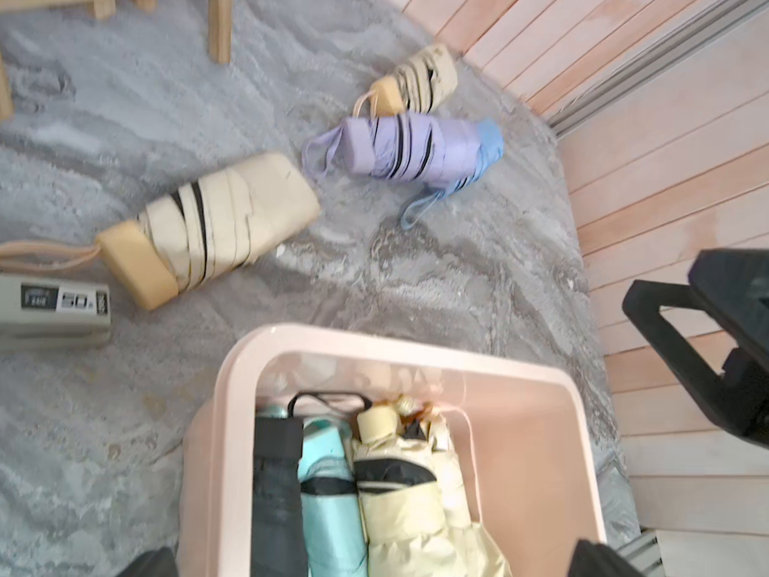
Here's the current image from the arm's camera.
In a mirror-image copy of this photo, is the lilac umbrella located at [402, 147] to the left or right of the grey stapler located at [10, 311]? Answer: Left.
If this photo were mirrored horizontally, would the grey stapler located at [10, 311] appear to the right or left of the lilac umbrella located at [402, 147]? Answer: Right.
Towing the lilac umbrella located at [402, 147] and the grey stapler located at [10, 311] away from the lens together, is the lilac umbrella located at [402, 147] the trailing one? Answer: No.
